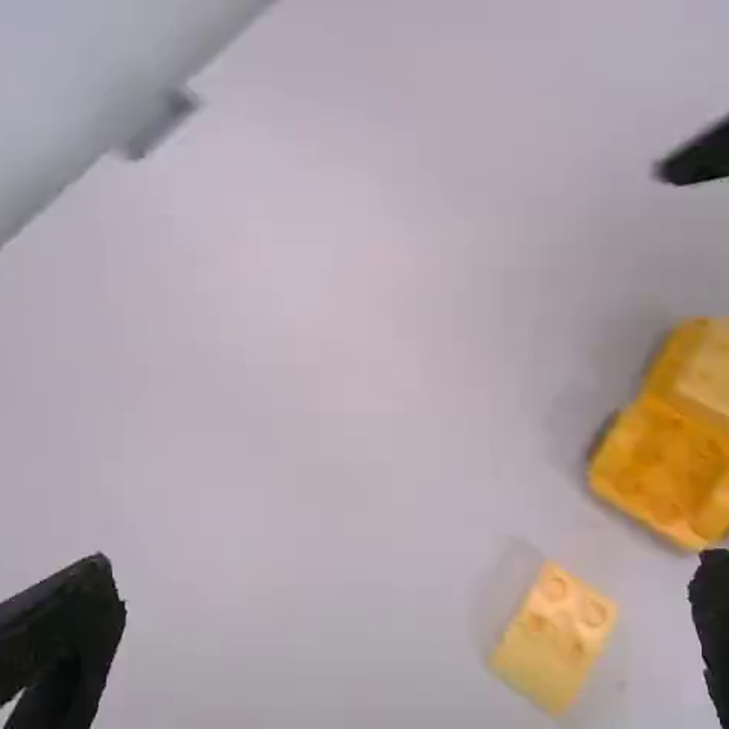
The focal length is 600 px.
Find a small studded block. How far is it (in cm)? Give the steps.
Location: (558, 638)
Edge pixels: (523, 693), (585, 586)
Apparent size = √((585 − 523)² + (693 − 586)²) = 124 px
Actual size ≈ 4.7 cm
Depth = focal length × actual size ÷ apparent size = 600 × 4.7 ÷ 124 = 22.7 cm
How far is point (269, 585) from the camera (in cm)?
26.7
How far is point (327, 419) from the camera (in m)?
0.296
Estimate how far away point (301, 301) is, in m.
0.329
